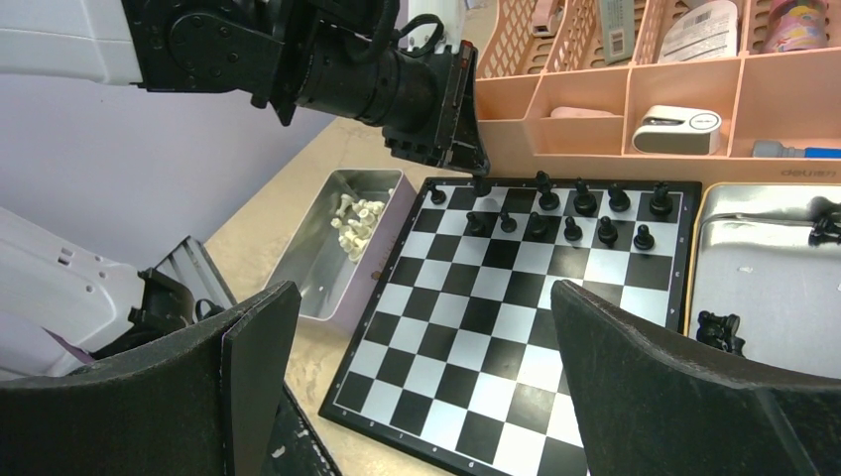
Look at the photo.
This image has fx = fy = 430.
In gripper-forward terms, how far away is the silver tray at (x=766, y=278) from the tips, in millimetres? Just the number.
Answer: 96
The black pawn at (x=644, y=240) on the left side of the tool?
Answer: No
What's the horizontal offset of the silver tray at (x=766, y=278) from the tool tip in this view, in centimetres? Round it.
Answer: 25 to the right
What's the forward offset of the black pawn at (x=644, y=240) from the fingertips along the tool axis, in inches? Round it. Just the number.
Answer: 5
